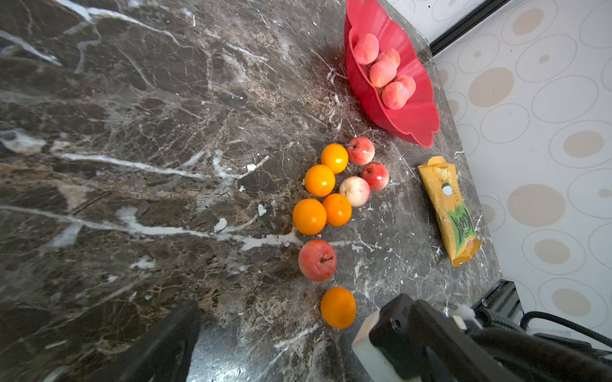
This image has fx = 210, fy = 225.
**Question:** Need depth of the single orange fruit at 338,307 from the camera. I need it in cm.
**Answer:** about 19.2 cm

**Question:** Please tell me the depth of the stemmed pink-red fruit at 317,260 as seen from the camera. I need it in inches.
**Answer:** about 7.4 in

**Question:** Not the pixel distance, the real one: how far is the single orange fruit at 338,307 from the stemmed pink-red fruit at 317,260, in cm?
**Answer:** about 4.5 cm

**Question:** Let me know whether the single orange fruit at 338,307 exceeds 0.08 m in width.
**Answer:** no

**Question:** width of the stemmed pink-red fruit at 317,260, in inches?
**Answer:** about 1.4 in

